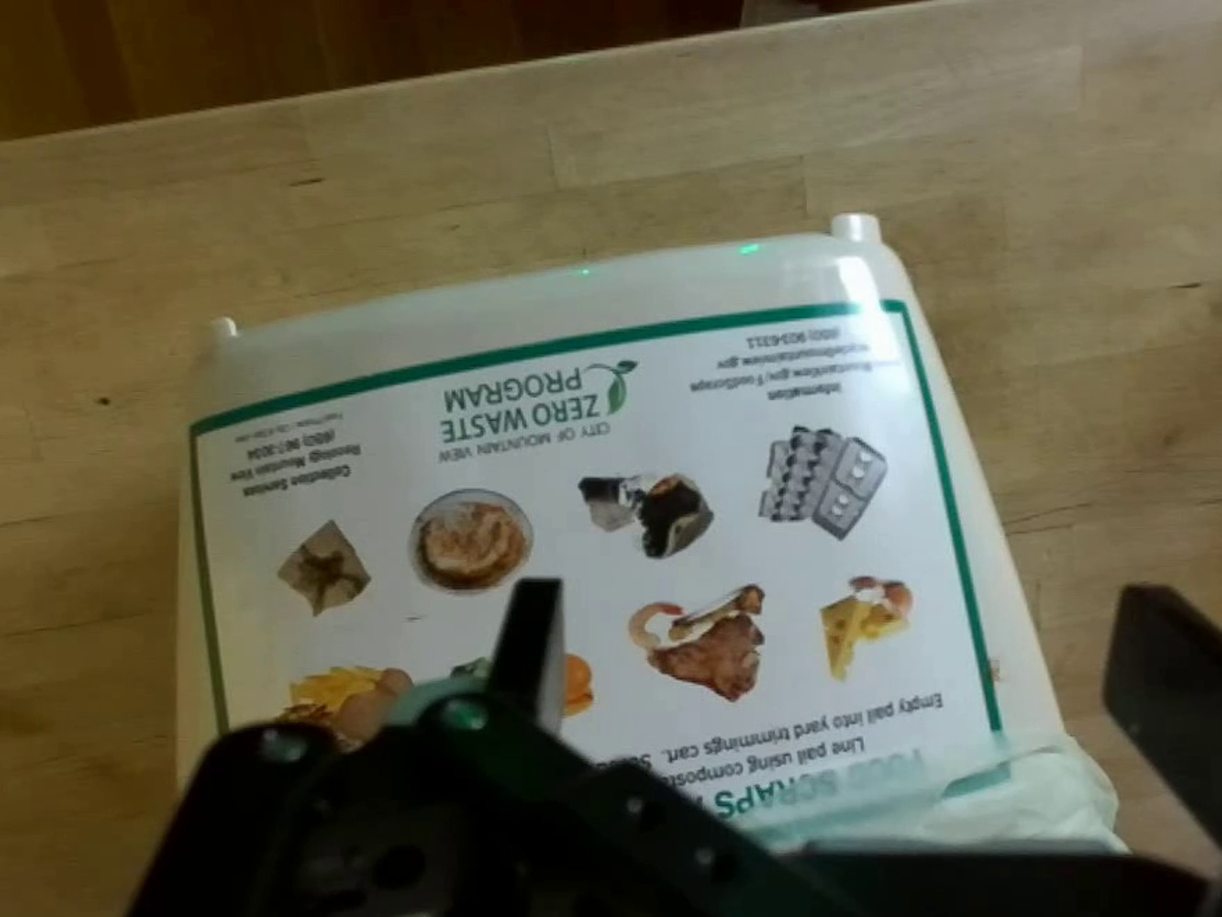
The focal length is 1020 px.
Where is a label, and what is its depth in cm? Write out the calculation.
Location: (692, 463)
Edges: (210, 659), (957, 520)
Span in the image = sqrt((957 - 210)^2 + (659 - 520)^2) = 760 px
Physical span ≈ 19.2 cm
Depth = focal length * physical span / span in the image = 1020 * 19.2 / 760 = 25.8 cm
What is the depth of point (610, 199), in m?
0.38
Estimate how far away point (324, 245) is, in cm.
38.1
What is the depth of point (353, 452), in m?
0.25
